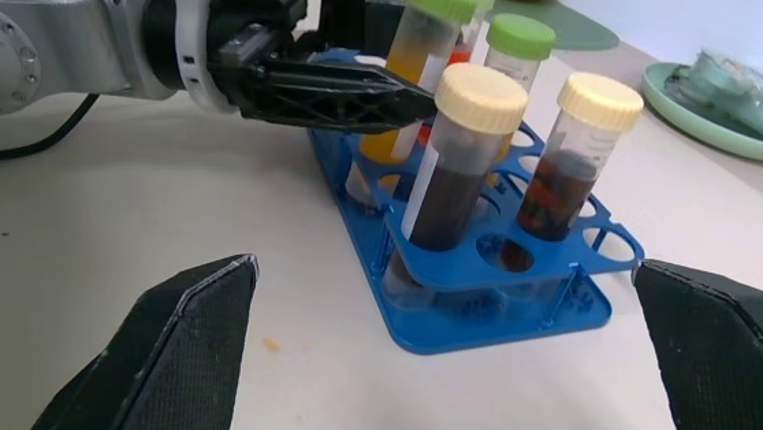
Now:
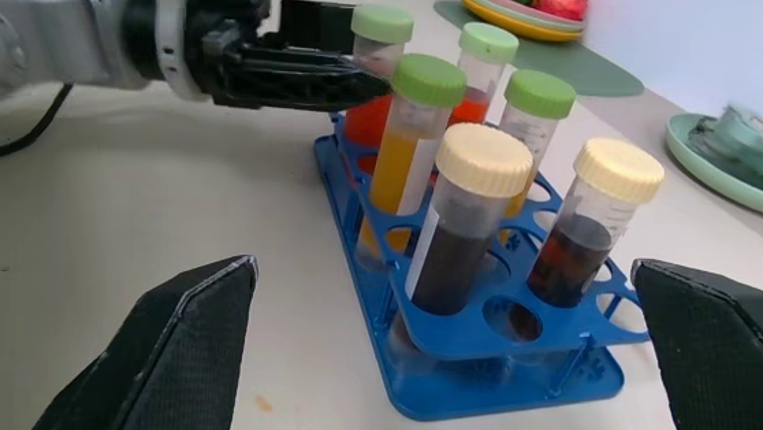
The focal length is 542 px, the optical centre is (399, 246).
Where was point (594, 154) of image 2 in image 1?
[575, 86]
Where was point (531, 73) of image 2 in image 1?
[511, 16]
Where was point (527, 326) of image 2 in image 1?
[518, 259]
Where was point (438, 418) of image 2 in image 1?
[438, 351]
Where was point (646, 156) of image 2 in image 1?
[625, 88]
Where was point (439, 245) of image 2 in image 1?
[437, 184]
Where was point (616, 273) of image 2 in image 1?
[600, 210]
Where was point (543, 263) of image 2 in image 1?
[530, 202]
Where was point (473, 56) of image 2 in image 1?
hidden
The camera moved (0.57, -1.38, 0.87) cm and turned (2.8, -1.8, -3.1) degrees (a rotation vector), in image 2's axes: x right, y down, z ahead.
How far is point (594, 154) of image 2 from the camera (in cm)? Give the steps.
In image 1: (575, 86)
Lens distortion: small
Corrected for the turn = (575, 86) rotated by (-2.8, 1.8, 3.1) degrees = (599, 123)
Shift in y = 123 − 154 = -31 px
Pixels from centre = 123 − 246 = -123 px
Depth = (focal length × move down − pixels from centre × move ahead) ÷ shift = (542 × (-1.38) − (-123) × 0.87) ÷ (-31) = (-747.96 − (-107.01)) ÷ (-31) = -640.95 ÷ (-31) = 20.7 cm
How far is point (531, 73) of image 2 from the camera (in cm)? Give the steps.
In image 1: (511, 16)
Lens distortion: small
Corrected for the turn = (511, 16) rotated by (-2.8, 1.8, 3.1) degrees = (538, 52)
Shift in y = 52 − 73 = -21 px
Pixels from centre = 52 − 246 = -194 px
Depth = (focal length × move down − pixels from centre × move ahead) ÷ shift = (542 × (-1.38) − (-194) × 0.87) ÷ (-21) = (-747.96 − (-168.78)) ÷ (-21) = -579.18 ÷ (-21) = 27.6 cm
